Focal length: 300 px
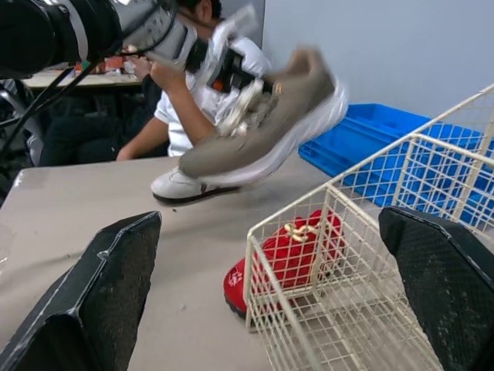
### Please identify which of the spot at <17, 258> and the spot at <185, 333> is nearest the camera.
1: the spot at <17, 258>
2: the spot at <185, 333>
2

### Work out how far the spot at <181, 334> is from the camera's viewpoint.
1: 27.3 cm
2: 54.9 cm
1

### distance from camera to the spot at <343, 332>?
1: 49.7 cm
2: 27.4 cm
2

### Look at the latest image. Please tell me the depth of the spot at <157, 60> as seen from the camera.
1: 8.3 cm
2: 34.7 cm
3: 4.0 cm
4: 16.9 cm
2

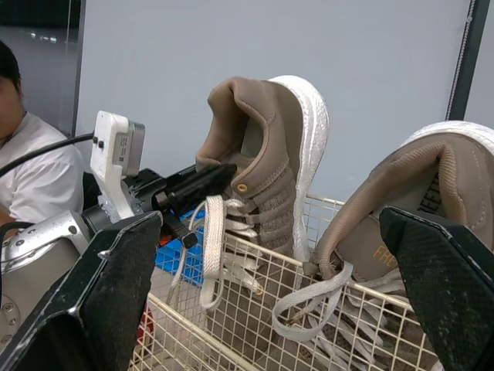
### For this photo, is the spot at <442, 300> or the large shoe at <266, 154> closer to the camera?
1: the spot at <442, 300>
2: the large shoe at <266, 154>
1

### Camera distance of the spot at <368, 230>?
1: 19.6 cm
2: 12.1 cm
1

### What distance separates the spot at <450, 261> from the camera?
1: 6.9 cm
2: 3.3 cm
1

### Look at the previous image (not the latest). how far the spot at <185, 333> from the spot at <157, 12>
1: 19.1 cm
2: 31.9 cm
2

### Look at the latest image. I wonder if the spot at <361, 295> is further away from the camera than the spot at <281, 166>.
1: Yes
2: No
2

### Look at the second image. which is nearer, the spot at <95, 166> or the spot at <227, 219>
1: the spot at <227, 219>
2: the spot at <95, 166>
2

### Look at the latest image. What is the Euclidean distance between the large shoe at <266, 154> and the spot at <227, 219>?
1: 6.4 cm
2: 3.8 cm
1

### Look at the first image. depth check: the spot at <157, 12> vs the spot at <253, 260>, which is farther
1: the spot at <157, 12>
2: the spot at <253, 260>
1

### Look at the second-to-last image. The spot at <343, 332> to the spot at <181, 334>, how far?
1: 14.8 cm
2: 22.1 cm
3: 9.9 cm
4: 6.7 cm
1

